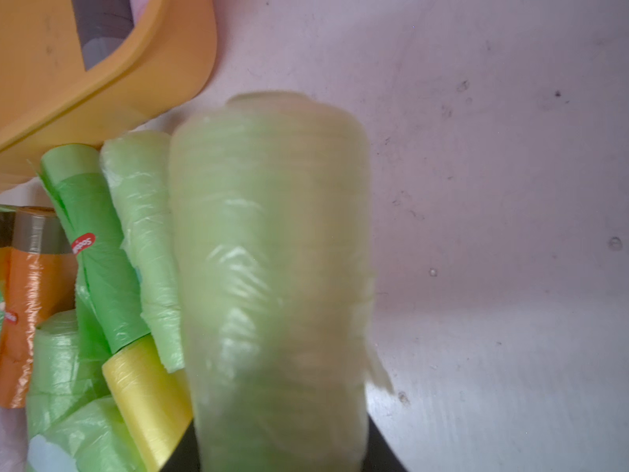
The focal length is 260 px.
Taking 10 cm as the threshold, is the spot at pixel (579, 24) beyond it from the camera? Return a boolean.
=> true
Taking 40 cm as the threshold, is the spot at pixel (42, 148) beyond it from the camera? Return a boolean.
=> false
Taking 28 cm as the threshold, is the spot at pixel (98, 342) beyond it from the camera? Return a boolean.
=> false
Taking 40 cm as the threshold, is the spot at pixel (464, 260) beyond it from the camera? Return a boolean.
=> false
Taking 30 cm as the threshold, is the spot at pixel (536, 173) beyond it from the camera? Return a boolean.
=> false
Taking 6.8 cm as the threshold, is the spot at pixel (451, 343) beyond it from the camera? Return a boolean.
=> true
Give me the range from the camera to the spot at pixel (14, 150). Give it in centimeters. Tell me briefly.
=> Somewhere near 15.4 cm.
